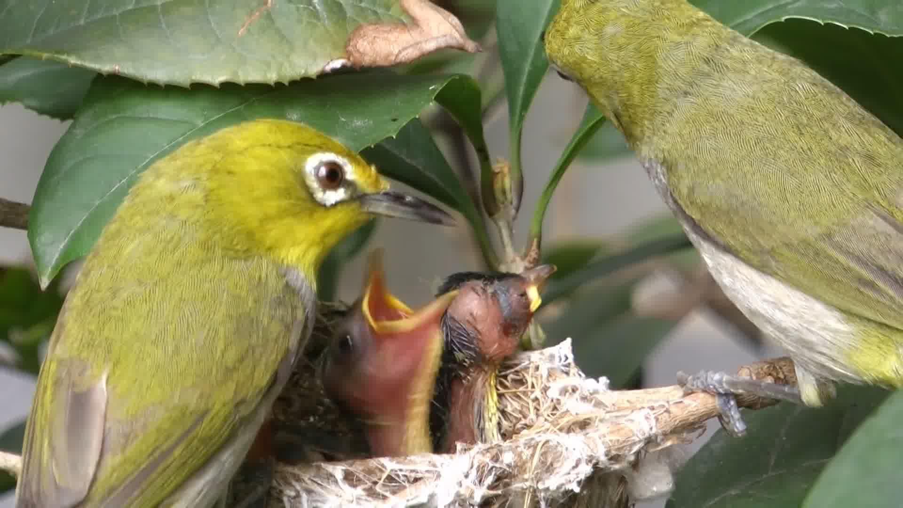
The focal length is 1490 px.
The range from the camera to the yellow-green bird seen at (193, 314) is seven inches.
The scene depth at the woven nest of fibers seen at (518, 466) is seven inches.
